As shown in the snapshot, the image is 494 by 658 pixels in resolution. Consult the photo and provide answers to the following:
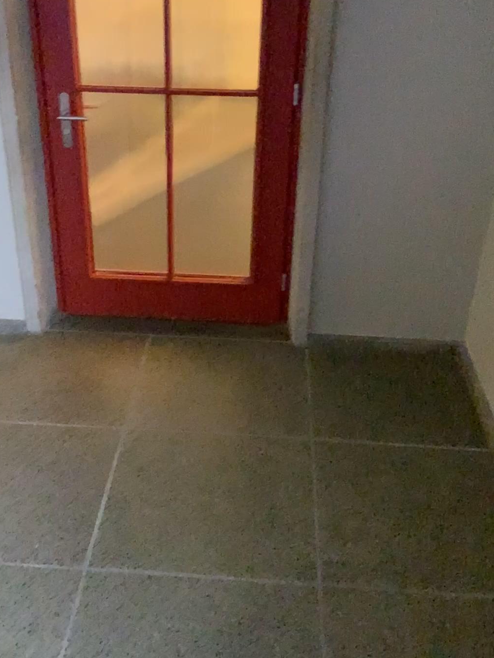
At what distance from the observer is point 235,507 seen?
2.69 metres

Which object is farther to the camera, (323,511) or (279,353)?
(279,353)

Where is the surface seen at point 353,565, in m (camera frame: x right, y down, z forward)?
(0.33, 0.74, 2.50)

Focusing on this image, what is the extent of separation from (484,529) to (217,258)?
162cm

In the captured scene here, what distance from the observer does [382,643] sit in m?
2.27

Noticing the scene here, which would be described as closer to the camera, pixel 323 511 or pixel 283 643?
pixel 283 643

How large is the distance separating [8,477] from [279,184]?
64.0 inches

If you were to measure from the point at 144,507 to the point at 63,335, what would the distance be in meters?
1.17

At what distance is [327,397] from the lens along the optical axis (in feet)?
10.6

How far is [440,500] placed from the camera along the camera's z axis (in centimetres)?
276

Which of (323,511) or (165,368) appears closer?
(323,511)

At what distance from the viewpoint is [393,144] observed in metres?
3.06

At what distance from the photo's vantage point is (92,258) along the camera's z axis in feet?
11.7

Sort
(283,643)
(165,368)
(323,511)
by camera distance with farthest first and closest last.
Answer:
1. (165,368)
2. (323,511)
3. (283,643)

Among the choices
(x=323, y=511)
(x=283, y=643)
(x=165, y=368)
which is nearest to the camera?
(x=283, y=643)

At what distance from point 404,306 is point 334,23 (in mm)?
1247

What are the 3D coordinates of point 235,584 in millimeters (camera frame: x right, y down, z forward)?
(-36, 775, 2414)

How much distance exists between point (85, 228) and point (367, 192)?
127 centimetres

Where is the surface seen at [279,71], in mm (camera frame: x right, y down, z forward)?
(133, -1038, 3086)

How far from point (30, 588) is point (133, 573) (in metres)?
0.31

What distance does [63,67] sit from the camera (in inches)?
123

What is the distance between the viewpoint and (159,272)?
3.59 m

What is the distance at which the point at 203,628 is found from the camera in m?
2.28
